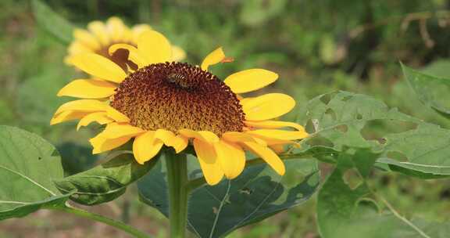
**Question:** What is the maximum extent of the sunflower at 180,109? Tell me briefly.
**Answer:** The estimated length of the sunflower at 180,109 is 14.5cm.

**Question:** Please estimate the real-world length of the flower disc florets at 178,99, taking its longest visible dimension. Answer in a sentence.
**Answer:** The estimated length of the flower disc florets at 178,99 is 7.7cm.

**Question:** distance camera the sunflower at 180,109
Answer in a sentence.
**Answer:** In this image, the depth of the sunflower at 180,109 is roughly 66.7cm.

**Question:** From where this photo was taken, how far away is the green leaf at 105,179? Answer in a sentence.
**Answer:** The camera's distance to the green leaf at 105,179 comes out to 63.7cm.

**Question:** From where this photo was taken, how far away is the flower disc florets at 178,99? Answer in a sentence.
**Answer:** The z-distance from the camera to the flower disc florets at 178,99 is 67.7cm.

